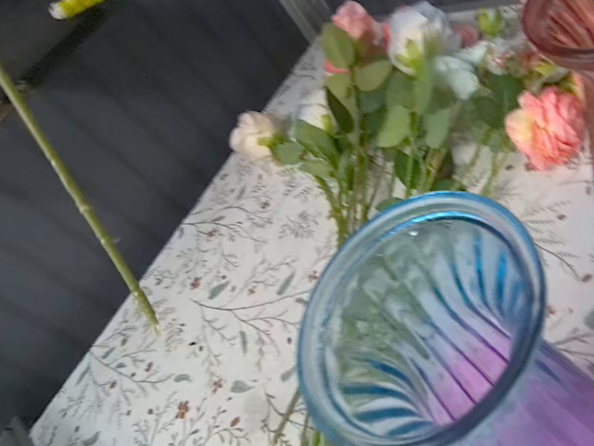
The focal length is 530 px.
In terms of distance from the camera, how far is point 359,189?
603 millimetres

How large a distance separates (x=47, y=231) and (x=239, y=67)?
1.210ft

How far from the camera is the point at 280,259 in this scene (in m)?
0.633

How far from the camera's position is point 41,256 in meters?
0.781

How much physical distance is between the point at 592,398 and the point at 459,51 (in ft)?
1.363

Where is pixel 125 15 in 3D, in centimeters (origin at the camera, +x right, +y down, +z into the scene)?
(-23.4, -27.7, 79.1)

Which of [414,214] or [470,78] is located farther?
[470,78]

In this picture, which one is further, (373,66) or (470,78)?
(373,66)

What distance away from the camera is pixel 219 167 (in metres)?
0.916

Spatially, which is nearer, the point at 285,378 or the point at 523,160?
the point at 523,160

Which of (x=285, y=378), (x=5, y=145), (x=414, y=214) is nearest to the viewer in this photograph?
(x=414, y=214)

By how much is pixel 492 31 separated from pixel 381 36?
0.433 feet

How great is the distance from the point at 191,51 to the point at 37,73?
290 mm

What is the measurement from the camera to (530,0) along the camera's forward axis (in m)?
0.255

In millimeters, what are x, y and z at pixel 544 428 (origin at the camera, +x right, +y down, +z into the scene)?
(102, 79, 205)

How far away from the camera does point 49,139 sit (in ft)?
2.492

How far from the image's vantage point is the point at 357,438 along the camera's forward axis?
17.8 centimetres

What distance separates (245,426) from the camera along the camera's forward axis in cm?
52.0

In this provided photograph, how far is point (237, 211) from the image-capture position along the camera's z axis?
747 mm

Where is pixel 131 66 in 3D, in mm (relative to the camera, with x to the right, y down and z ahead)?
(-229, -214, 808)

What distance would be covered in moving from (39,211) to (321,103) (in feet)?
1.309

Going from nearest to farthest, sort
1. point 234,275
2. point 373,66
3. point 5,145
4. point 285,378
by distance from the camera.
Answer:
point 285,378 < point 373,66 < point 234,275 < point 5,145

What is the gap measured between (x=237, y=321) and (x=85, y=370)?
255mm
